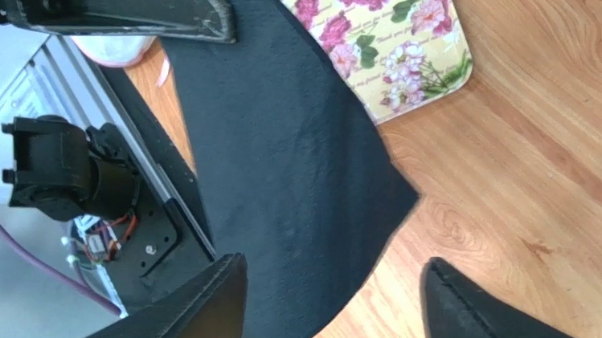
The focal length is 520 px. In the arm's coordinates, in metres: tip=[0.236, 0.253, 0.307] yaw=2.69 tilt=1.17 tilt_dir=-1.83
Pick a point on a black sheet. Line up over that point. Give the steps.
Black sheet: pixel (307, 193)
Going straight down, the gripper lands at: (489, 310)
Gap right in the picture ≈ -0.021 m
Gap up in the picture ≈ 0.030 m
Picture right, in the arm's axes = (cos(yaw), sin(yaw)) = (cos(2.69), sin(2.69)) = (-0.900, 0.436)
Picture up, in the arm's axes = (-sin(yaw), cos(yaw)) = (-0.436, -0.900)
Move = gap right × picture right + gap up × picture up = -0.021 × (-0.900, 0.436) + 0.030 × (-0.436, -0.900) = (0.006, -0.036) m
New position = tip + move = (0.236, 0.253) + (0.006, -0.036) = (0.242, 0.217) m
Distance to move = √(0.006² + (-0.036)²) = 0.036 m
Lined up before moving (within 0.02 m)? 0.036 ≥ 0.02, so no
